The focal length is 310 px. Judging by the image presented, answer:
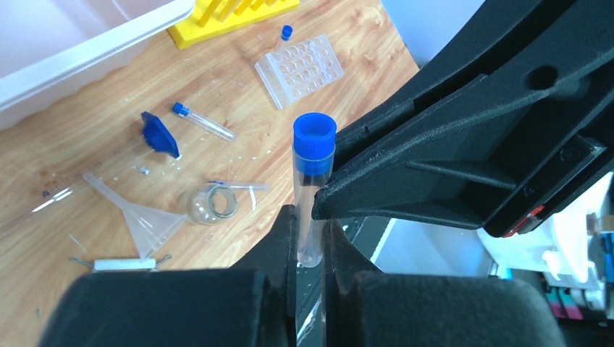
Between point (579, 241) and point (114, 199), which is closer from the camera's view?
point (114, 199)

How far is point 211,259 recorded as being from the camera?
378 mm

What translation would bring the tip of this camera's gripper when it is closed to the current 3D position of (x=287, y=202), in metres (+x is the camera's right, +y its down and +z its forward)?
(-0.036, 0.019, 0.312)

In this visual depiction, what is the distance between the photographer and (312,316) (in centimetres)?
45.2

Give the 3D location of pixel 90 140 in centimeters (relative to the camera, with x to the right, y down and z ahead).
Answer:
(-22.9, -3.7, 31.8)

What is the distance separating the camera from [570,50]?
9.0cm

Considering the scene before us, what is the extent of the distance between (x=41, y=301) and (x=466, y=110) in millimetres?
368

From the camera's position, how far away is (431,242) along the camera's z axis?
0.68 metres

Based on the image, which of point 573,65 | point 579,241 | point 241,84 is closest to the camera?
point 573,65

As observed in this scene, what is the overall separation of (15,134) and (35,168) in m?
0.03

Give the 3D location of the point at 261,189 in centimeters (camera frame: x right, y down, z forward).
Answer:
(-7.1, 1.7, 43.5)

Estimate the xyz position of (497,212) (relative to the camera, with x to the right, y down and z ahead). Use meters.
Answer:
(0.077, 0.015, 0.129)

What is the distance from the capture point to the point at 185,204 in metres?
0.34

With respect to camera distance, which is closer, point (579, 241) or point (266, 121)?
point (266, 121)

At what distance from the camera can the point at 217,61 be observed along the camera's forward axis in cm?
42.2

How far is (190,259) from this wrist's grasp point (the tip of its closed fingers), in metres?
0.27

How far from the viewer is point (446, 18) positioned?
28.29 inches

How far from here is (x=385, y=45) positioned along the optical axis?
681mm

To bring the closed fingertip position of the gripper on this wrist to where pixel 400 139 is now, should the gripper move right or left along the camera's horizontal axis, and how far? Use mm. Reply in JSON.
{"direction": "right", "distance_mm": 29}

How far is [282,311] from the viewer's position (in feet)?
0.16

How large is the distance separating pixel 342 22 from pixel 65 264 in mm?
571

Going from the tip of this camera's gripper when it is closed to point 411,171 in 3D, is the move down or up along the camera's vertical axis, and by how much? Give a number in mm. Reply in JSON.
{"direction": "up", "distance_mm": 20}

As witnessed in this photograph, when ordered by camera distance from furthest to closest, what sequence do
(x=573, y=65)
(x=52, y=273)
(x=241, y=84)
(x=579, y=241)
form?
1. (x=579, y=241)
2. (x=241, y=84)
3. (x=52, y=273)
4. (x=573, y=65)

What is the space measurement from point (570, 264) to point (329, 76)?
67.5 cm

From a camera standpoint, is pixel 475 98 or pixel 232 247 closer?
pixel 475 98

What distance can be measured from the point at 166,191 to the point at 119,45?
0.18m

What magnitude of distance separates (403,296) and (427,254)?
2.258 ft
